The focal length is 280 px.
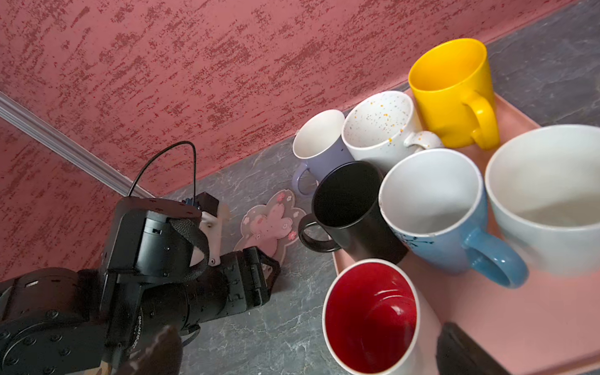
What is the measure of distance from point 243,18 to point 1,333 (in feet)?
1.531

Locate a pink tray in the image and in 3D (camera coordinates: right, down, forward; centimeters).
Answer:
[580, 311], at (21.8, 9.0, 21.4)

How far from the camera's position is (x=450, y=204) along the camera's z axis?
276 millimetres

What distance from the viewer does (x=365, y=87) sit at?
54.5 cm

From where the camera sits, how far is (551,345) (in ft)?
0.701

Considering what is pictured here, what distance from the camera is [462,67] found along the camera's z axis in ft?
1.072

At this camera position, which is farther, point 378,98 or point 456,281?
point 378,98

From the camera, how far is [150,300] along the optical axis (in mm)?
256

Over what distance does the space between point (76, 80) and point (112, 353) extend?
1.947ft

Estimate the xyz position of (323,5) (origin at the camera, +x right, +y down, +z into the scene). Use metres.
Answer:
(0.038, -0.275, 0.445)

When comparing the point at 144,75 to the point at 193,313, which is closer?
the point at 193,313

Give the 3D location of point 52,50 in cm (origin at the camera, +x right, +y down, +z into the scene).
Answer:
(-48.9, -25.4, 55.8)

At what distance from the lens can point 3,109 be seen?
0.655m

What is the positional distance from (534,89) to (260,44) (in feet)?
1.374

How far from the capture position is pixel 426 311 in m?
0.218

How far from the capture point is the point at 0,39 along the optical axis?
554mm

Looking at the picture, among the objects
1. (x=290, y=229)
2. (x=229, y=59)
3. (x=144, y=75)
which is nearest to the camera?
(x=290, y=229)

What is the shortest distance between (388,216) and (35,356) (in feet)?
0.903
